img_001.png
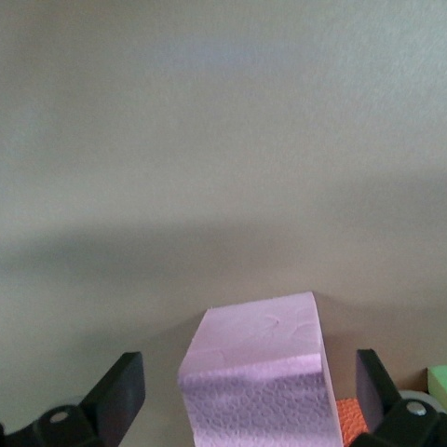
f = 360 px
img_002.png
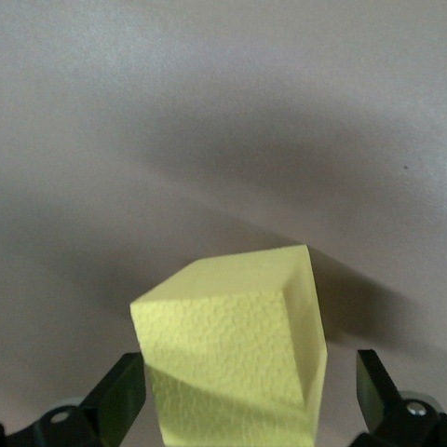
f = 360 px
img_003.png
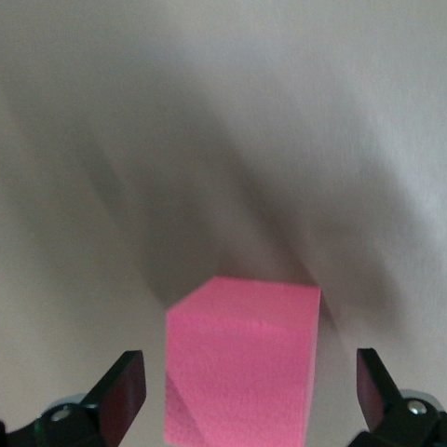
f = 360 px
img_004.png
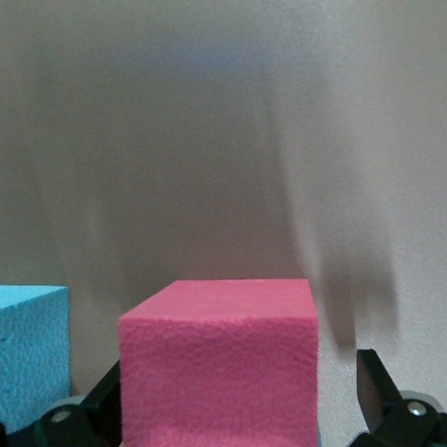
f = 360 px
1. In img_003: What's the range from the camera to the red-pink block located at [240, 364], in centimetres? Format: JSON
{"value_cm": 13.7}
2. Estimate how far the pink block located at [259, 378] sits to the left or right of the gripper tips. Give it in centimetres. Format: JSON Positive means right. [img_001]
{"right_cm": 0.5}
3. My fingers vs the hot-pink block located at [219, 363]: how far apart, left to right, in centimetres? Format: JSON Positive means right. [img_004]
{"right_cm": -0.5}
